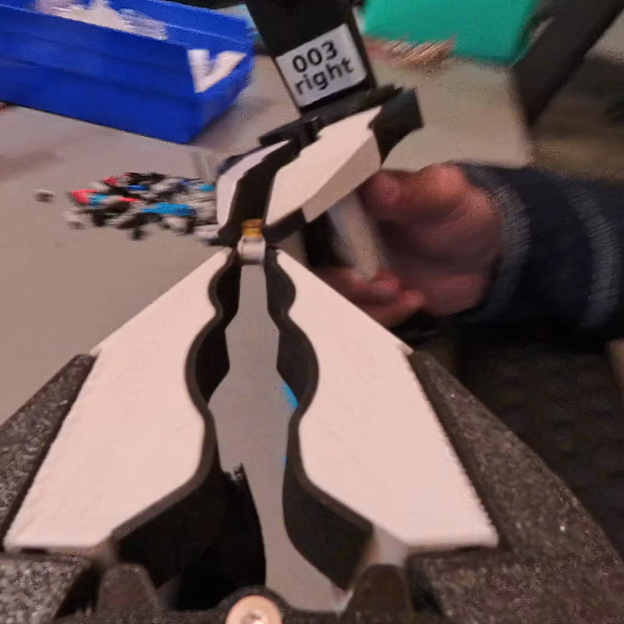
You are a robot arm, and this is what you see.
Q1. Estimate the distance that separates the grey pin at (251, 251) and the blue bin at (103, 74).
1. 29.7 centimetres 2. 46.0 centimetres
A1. 2.

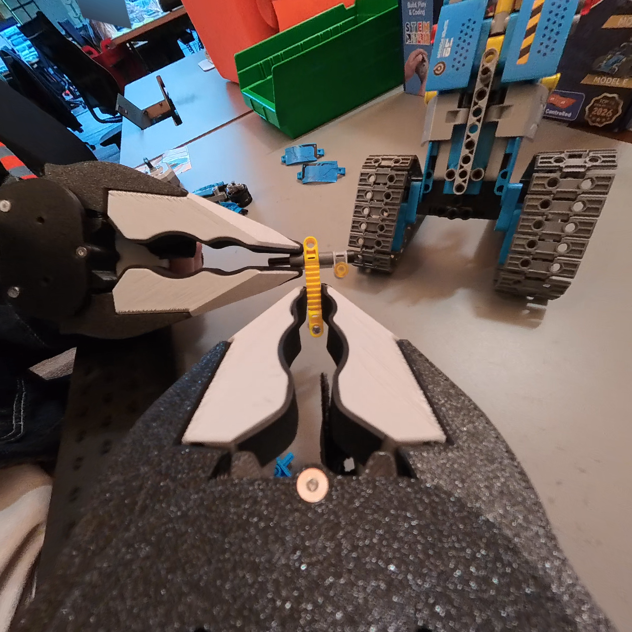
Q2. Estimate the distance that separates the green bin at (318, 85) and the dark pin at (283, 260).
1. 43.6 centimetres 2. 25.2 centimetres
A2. 1.

